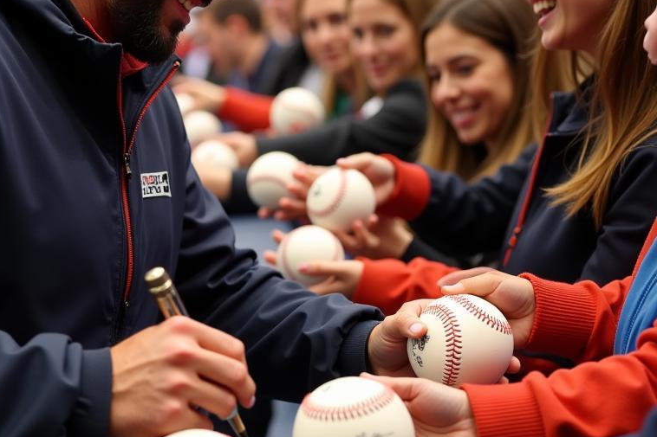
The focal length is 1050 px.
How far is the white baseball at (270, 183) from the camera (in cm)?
371.5
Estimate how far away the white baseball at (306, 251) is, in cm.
281.4
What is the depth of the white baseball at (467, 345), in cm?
181.1
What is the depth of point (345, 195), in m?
3.023
